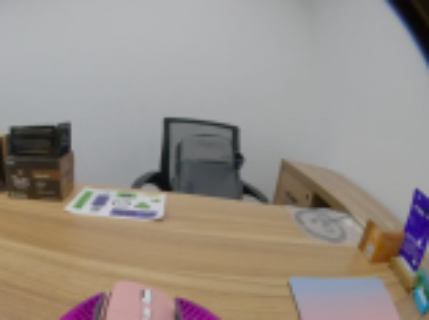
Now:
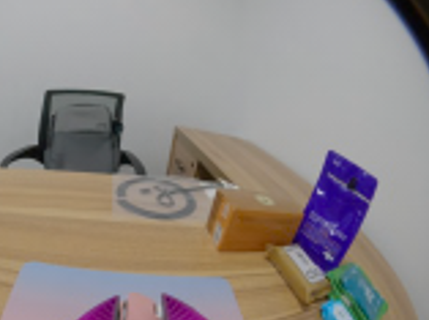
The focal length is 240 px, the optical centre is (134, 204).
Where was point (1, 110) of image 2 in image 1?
[104, 133]
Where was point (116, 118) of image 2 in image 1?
[235, 151]
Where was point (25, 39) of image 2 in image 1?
[128, 63]
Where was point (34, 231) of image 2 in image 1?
[270, 253]
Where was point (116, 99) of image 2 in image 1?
[231, 132]
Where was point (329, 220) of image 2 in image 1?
[415, 237]
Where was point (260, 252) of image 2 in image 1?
[386, 262]
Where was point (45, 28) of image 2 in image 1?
[147, 54]
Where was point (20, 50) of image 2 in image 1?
[123, 74]
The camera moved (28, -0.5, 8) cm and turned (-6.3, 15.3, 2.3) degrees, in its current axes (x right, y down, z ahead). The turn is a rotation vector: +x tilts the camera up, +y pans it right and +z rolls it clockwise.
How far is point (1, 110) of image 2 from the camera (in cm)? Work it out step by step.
In image 1: (104, 133)
Lens distortion: too large to triangulate
Depth by eye ~ 142.0 cm
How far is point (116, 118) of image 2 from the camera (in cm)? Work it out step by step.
In image 1: (235, 151)
Lens distortion: too large to triangulate
Depth by eye ~ 113.8 cm
